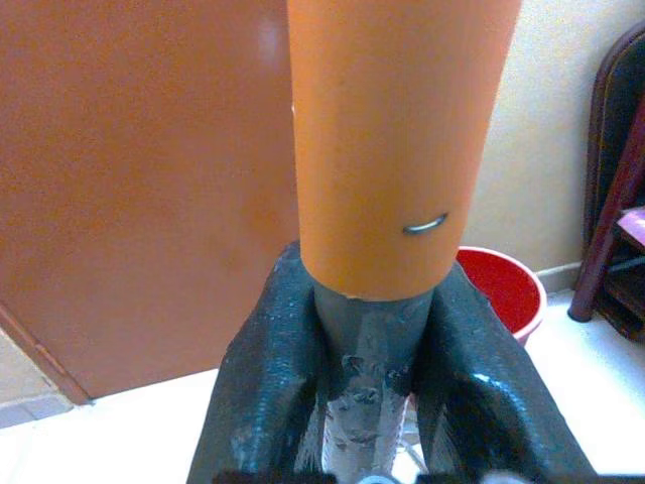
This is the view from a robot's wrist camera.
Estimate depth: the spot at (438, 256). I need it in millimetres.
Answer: approx. 58 mm
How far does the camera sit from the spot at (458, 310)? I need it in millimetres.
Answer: approx. 66 mm
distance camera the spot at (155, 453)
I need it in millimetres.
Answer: approx. 880 mm
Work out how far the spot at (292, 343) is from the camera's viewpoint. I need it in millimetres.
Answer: approx. 61 mm
